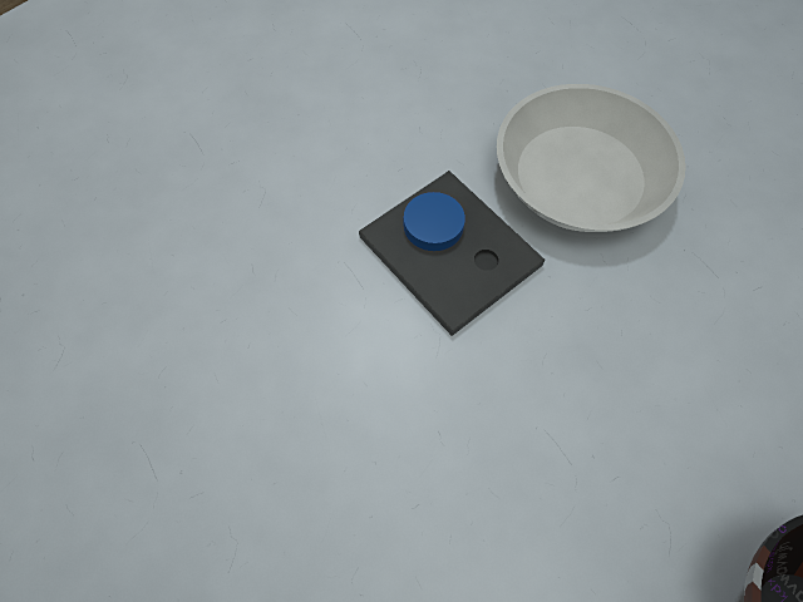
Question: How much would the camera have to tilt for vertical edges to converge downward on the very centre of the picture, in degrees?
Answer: about 27 deg

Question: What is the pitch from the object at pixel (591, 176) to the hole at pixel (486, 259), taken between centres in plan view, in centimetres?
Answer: about 10.3 cm

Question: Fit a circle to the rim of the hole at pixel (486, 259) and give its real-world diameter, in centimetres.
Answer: about 1.6 cm

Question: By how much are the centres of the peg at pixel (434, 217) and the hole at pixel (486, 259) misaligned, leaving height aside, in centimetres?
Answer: about 4.3 cm

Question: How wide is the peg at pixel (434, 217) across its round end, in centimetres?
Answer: about 4.0 cm

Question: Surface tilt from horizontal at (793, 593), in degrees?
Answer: about 0 deg

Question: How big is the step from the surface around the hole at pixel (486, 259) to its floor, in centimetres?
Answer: about 0.4 cm

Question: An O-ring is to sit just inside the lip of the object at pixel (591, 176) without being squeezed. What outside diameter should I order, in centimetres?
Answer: about 11.8 cm

